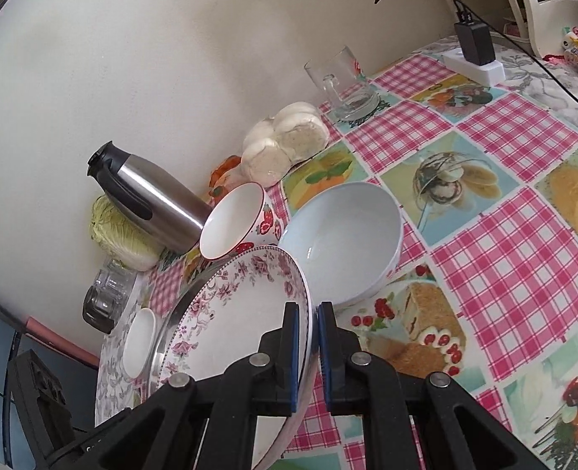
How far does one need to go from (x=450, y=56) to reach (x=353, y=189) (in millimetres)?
336

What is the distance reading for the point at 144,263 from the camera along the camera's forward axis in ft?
1.781

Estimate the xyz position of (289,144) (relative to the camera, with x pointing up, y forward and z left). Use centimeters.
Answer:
(13.7, 37.3, 0.0)

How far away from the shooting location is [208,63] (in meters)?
0.440

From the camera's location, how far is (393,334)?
18.1 cm

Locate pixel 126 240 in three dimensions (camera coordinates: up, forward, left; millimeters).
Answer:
(-10, 494, 367)

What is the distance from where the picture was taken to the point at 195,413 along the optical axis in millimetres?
61

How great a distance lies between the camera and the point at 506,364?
0.360 feet

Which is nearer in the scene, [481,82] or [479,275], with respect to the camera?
[479,275]

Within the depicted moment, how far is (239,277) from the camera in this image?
19.7 centimetres

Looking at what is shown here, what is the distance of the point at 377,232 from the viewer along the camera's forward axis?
0.207 meters

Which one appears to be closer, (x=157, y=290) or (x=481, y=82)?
(x=481, y=82)

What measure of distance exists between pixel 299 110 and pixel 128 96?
16.26 inches

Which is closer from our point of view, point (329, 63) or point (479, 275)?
point (479, 275)

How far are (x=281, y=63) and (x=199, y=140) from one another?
260 mm

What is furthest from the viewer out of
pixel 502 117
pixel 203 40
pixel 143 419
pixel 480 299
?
pixel 203 40

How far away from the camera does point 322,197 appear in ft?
0.792

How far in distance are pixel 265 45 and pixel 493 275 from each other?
0.561 meters

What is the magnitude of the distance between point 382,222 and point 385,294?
6.2 centimetres

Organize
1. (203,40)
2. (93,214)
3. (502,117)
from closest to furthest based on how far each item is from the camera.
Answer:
1. (502,117)
2. (203,40)
3. (93,214)

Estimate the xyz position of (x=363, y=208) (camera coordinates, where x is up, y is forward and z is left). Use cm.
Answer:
(2.3, 22.0, -6.6)

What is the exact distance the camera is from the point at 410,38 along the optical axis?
1.404ft

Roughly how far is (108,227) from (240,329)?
465mm
